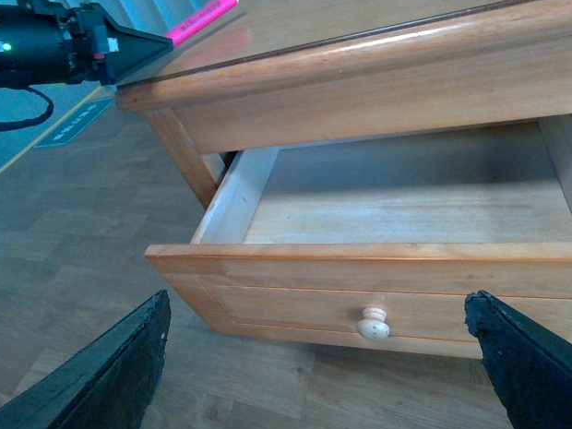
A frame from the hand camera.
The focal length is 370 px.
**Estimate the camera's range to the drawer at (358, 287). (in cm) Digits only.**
26.5

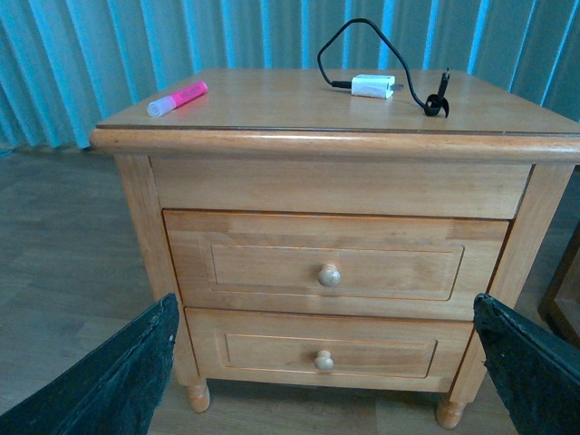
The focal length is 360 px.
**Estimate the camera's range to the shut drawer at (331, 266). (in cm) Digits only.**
40.5

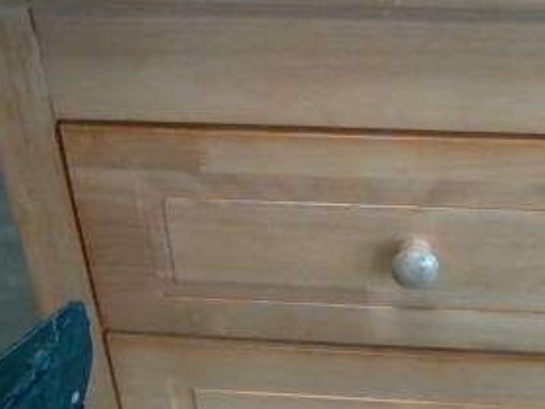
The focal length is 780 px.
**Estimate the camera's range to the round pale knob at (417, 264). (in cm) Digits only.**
39.5

